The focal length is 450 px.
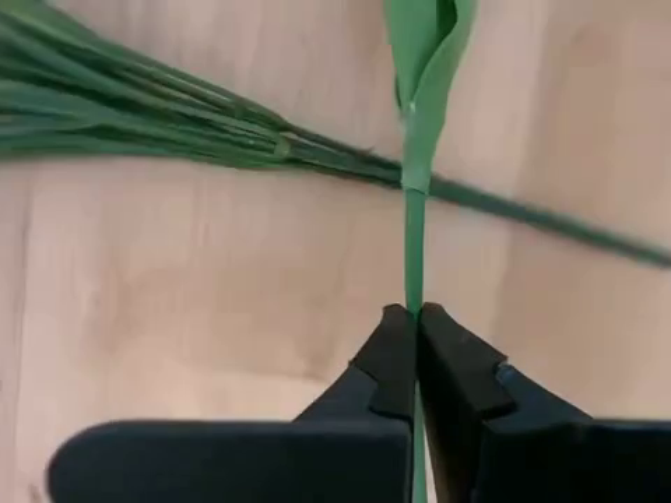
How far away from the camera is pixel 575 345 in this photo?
13.8 centimetres

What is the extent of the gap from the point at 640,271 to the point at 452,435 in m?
0.101

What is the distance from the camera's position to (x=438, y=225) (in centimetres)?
13.7

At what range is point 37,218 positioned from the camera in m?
0.142

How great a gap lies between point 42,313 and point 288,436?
139 millimetres

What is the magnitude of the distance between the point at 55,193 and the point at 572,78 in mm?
159

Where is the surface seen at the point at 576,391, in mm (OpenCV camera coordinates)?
(78, 45, 139)

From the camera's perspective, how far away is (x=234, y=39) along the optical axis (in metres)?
0.136

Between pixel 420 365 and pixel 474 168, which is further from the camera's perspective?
pixel 474 168

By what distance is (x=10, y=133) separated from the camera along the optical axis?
0.430 feet

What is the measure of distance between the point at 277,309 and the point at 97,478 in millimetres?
104

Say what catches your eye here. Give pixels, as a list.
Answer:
- leaf (428,56)

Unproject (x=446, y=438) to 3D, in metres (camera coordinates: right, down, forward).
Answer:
(0.020, 0.033, 0.079)

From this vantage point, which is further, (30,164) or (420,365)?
(30,164)

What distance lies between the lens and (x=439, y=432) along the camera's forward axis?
0.082 meters

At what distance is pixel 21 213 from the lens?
5.61 inches

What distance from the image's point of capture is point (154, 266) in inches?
5.59
